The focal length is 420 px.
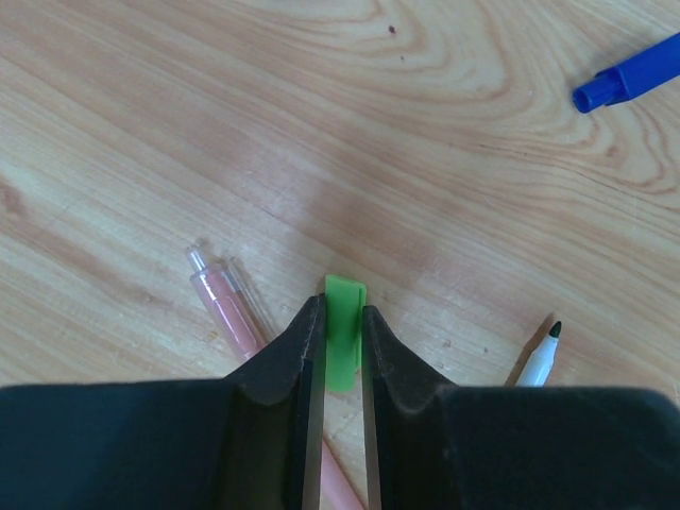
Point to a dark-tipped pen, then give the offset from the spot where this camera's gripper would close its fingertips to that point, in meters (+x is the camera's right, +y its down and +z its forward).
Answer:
[540,360], offset (0.071, 0.019, 0.001)

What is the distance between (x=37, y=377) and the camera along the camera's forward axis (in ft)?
0.516

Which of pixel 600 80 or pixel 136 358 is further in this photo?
pixel 136 358

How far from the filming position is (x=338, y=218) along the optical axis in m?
0.147

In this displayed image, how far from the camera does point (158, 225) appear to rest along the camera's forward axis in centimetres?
14.7

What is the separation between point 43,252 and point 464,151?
0.155 m

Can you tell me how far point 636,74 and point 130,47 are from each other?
163 mm

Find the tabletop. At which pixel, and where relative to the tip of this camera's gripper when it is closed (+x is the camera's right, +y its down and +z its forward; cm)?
[446, 160], offset (3.6, -5.2, -0.5)

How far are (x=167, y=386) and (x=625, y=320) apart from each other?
170 mm

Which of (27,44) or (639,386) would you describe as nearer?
(27,44)

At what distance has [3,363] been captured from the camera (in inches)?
6.15

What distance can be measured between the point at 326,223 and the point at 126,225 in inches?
2.81

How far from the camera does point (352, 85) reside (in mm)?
139

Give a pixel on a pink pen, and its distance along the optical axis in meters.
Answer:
(225, 306), 0.150 meters

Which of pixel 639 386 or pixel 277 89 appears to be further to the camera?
pixel 639 386

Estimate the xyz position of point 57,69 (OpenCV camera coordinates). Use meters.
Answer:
(-0.097, -0.064, 0.138)

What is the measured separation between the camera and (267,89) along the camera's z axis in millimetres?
139

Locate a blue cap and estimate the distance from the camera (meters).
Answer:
(628, 77), 0.128 meters

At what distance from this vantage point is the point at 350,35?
0.137m

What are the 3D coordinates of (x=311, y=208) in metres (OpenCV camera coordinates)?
(-0.012, -0.018, 0.147)

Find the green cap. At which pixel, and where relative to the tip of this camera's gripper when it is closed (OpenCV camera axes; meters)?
(344, 351), offset (0.000, 0.015, -0.001)

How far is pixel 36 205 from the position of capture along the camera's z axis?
0.146 meters
